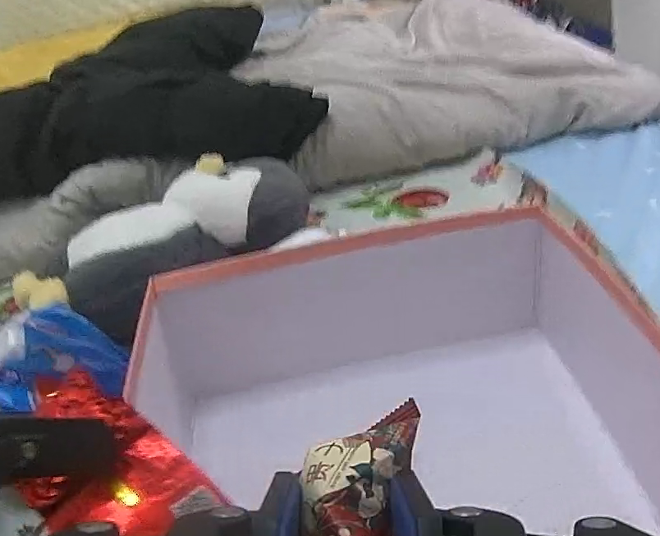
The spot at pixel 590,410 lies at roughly 41.3 centimeters from the camera.
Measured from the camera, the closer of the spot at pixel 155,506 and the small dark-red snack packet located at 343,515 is the small dark-red snack packet located at 343,515.
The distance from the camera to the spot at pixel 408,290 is 47.8 centimeters.
